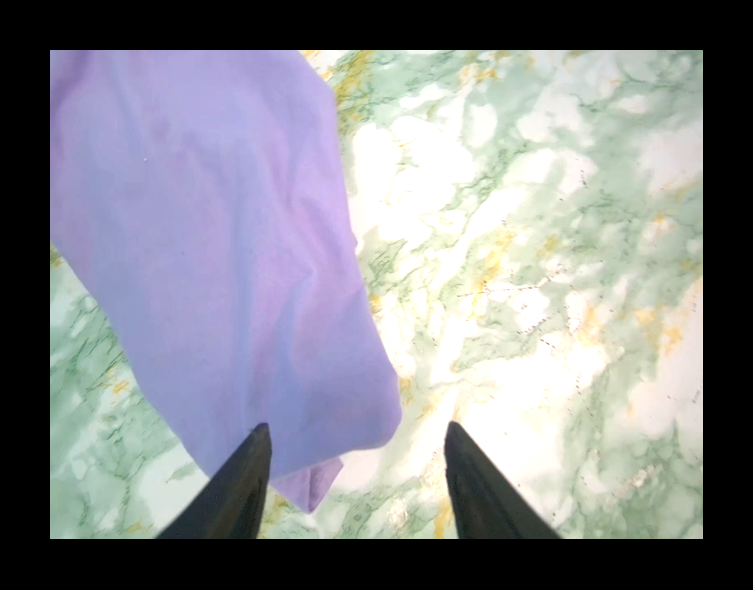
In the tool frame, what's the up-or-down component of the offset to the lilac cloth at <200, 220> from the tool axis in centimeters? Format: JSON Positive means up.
{"up_cm": 3.9}

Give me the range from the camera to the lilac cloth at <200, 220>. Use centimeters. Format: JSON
{"result_cm": 18.4}

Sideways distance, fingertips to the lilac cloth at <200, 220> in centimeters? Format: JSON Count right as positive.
{"right_cm": -10.0}

